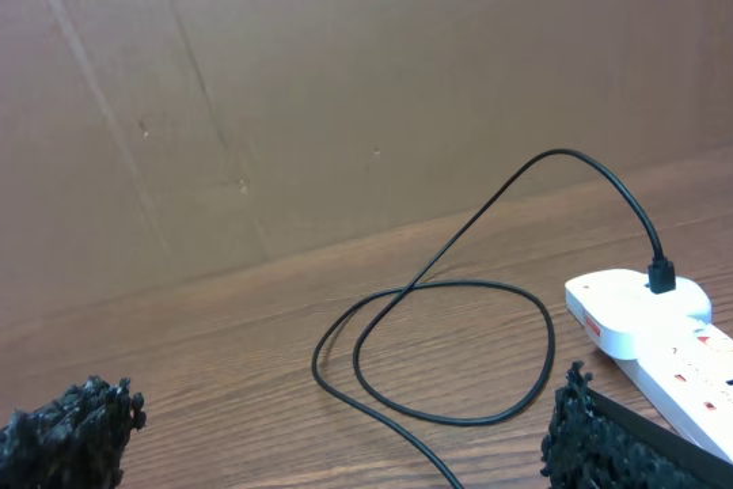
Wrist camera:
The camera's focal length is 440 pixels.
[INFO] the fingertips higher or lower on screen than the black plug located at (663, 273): lower
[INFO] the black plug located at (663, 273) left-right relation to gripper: right
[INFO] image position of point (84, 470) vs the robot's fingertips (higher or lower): lower
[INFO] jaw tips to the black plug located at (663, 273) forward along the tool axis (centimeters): 20.5
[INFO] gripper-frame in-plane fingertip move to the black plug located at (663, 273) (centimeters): 22.7 to the right, then 7.9 down
